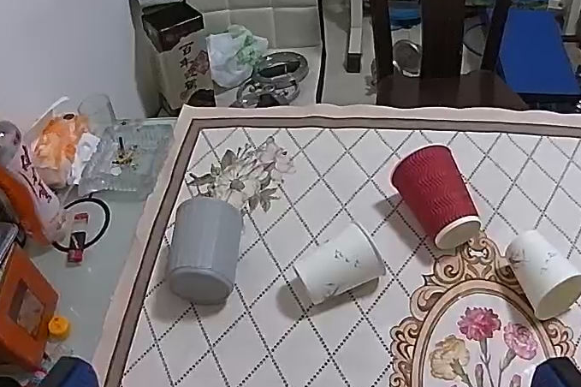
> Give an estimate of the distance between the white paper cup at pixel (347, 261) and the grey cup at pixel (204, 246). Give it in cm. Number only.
16
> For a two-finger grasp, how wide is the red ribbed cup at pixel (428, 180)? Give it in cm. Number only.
7
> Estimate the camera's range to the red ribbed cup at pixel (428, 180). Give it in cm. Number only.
62
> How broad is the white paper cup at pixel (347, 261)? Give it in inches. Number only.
2
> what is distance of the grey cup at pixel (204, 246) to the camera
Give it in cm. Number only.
57
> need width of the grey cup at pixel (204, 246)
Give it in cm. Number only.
8
